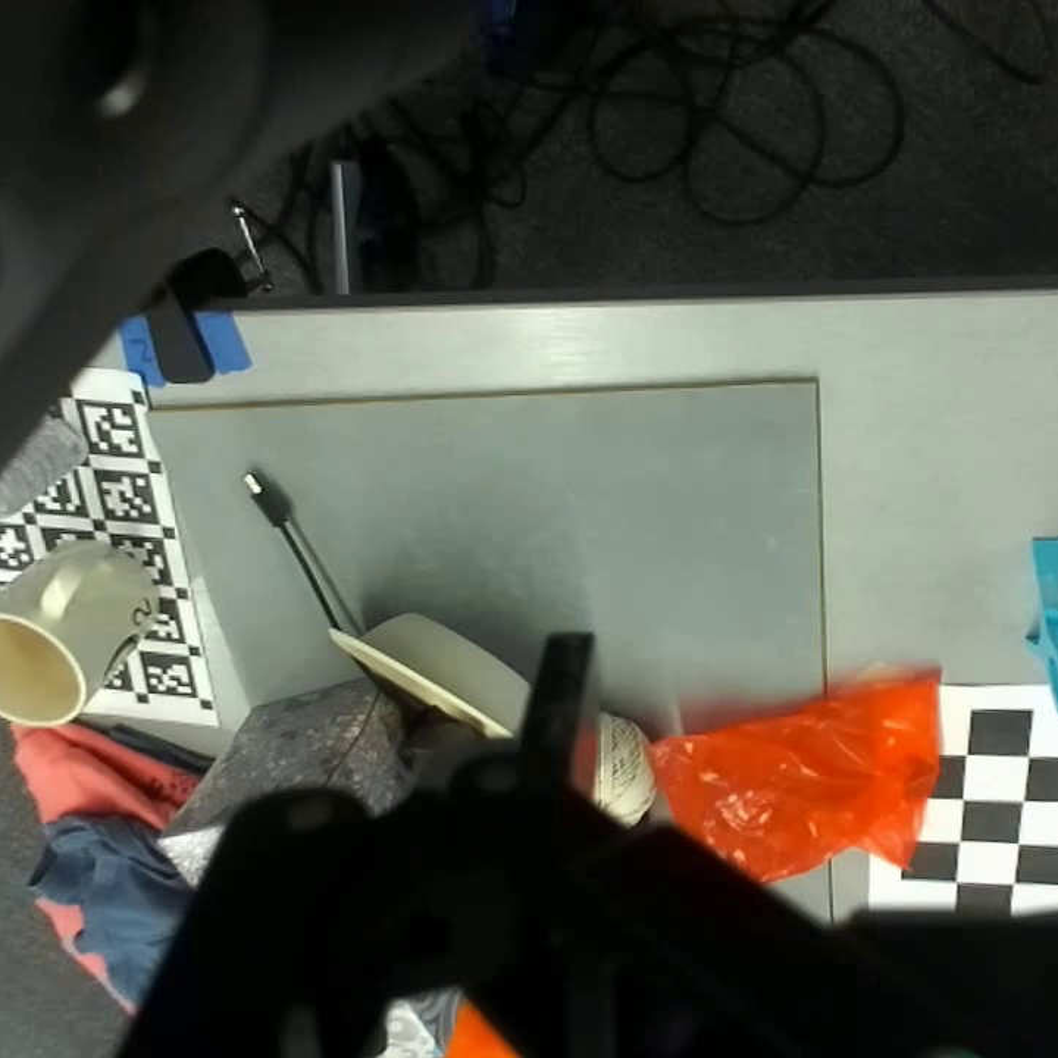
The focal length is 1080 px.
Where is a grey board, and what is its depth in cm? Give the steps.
Pixel: (606, 512)
Endpoints: (207, 580), (819, 554)
Size in the image = √((819 − 207)² + (580 − 554)²) = 613 px
Real size ≈ 41.9 cm
Depth = focal length × real size / size in the image = 1080 × 41.9 / 613 = 73.8 cm
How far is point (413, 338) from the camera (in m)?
0.642
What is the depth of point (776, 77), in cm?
126.2
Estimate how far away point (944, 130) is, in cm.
126.8
